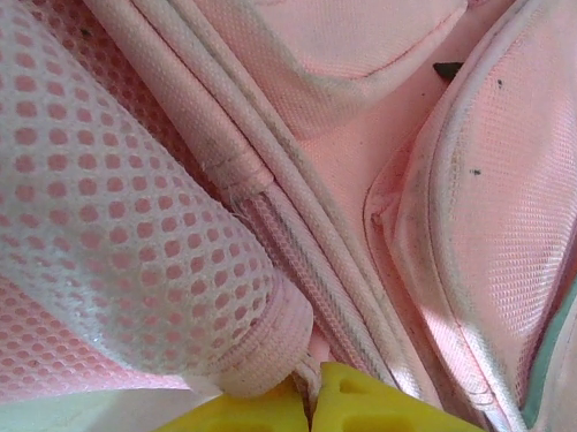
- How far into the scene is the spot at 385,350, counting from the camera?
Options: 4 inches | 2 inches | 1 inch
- 4 inches
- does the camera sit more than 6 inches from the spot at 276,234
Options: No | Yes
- No
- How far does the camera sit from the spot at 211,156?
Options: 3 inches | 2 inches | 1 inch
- 3 inches
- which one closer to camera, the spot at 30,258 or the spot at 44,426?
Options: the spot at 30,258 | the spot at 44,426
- the spot at 30,258
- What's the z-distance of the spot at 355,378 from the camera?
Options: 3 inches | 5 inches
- 3 inches
